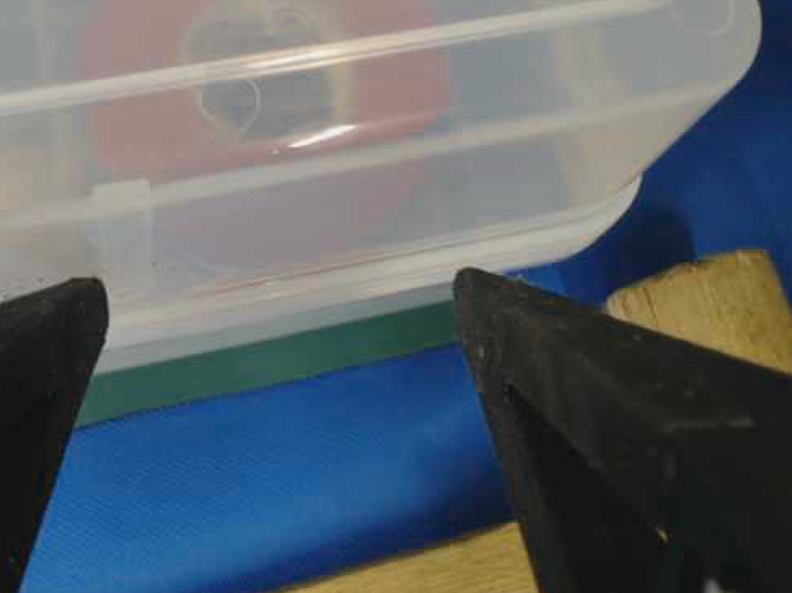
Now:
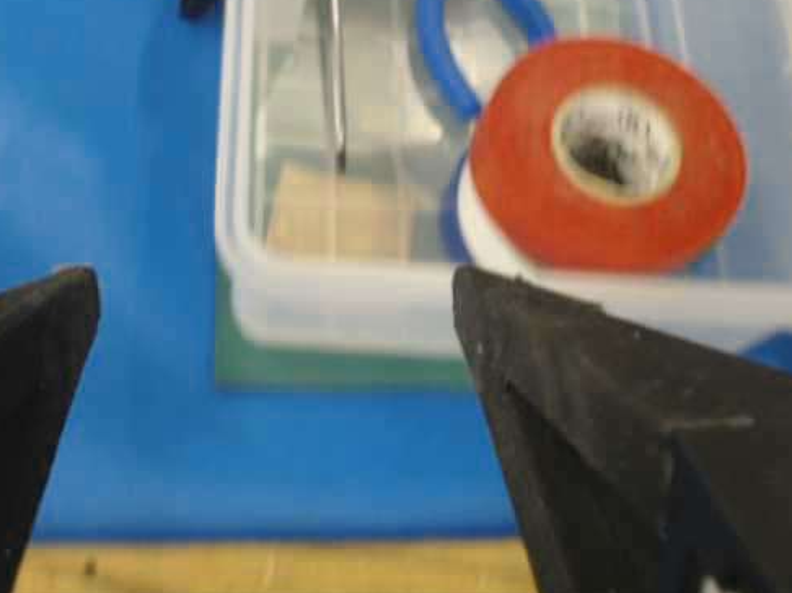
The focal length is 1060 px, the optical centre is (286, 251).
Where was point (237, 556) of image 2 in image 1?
out of view
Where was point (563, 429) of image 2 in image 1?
on the gripper
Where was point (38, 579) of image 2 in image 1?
out of view
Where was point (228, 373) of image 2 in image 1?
out of view
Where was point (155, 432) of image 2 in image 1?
out of view
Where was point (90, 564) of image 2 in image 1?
out of view
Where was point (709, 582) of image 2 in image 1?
on the gripper
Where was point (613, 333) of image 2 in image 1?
on the gripper
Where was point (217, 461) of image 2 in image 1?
out of view
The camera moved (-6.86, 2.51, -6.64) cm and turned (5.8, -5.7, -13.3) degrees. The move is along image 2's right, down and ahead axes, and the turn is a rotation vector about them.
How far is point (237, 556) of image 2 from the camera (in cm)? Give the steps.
In image 1: out of view, so can't triangulate
Depth ≈ 30.6 cm
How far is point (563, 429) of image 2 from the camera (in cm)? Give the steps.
In image 1: it moves with the camera, so can't triangulate
Depth ≈ 11.7 cm
